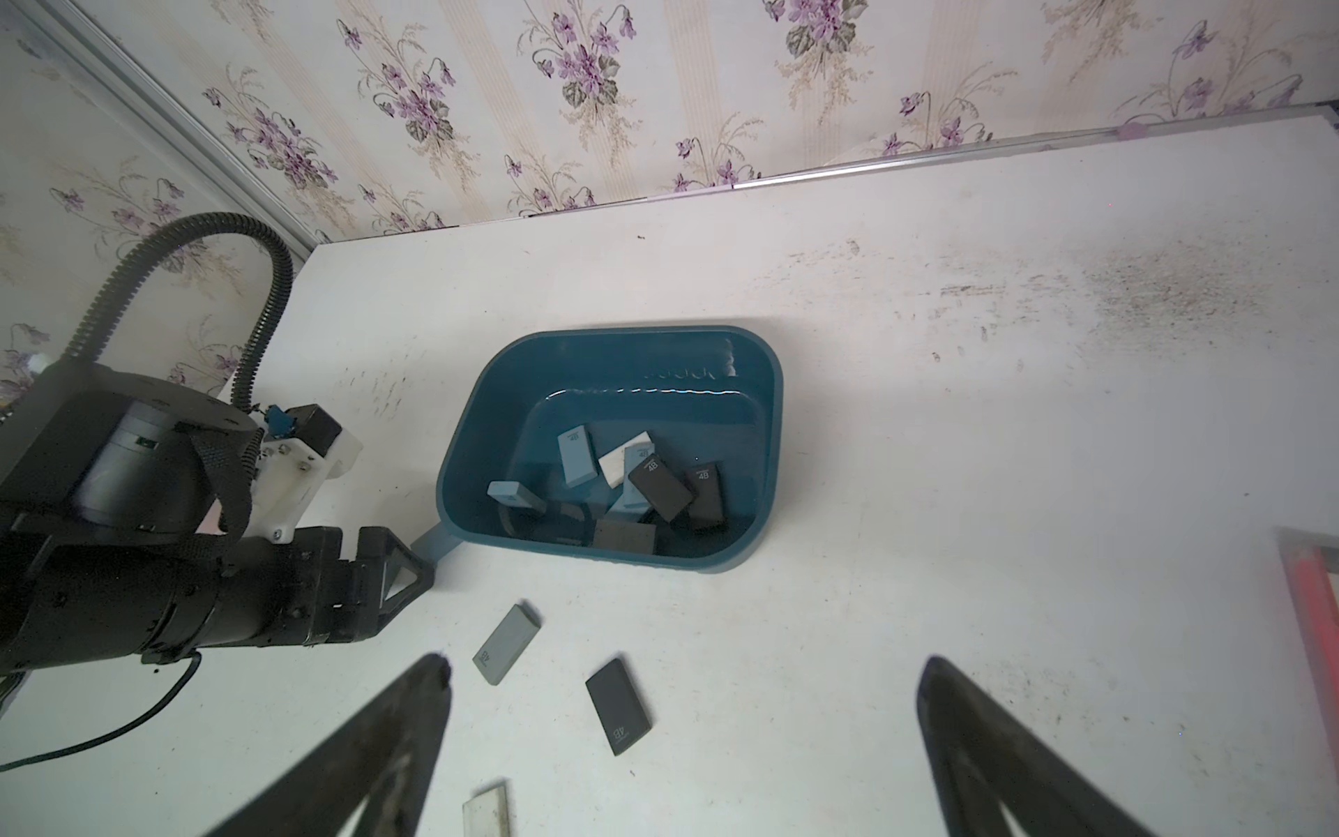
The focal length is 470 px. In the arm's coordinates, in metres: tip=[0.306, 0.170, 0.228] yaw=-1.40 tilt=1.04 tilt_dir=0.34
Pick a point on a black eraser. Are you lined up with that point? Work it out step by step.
Black eraser: pixel (625, 722)
Spot straight below the gripper: (776, 713)
Offset right in the picture ≈ -0.091 m
Offset up in the picture ≈ -0.006 m
Picture right, in the arm's axes = (cos(yaw), sin(yaw)) = (cos(-1.40), sin(-1.40)) = (0.170, -0.985)
Picture up, in the arm's axes = (-sin(yaw), cos(yaw)) = (0.985, 0.170)
Move = offset right × picture right + offset up × picture up = -0.091 × (0.170, -0.985) + (-0.006) × (0.985, 0.170) = (-0.021, 0.089) m
Goal = tip + move = (0.306, 0.170) + (-0.021, 0.089) = (0.285, 0.259) m
Distance to move = √((-0.021)² + 0.089²) = 0.091 m
Lined up (within 0.02 m)? 0.091 ≥ 0.02, so no
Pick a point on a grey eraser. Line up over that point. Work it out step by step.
Grey eraser: pixel (518, 629)
Spot straight below the gripper: (776, 713)
Offset right in the picture ≈ -0.177 m
Offset up in the picture ≈ 0.047 m
Picture right, in the arm's axes = (cos(yaw), sin(yaw)) = (cos(-1.40), sin(-1.40)) = (0.170, -0.985)
Picture up, in the arm's axes = (-sin(yaw), cos(yaw)) = (0.985, 0.170)
Move = offset right × picture right + offset up × picture up = -0.177 × (0.170, -0.985) + 0.047 × (0.985, 0.170) = (0.016, 0.182) m
Goal = tip + move = (0.306, 0.170) + (0.016, 0.182) = (0.322, 0.352) m
Distance to move = √(0.016² + 0.182²) = 0.183 m
Already lined up (within 0.02 m)? 0.183 ≥ 0.02, so no
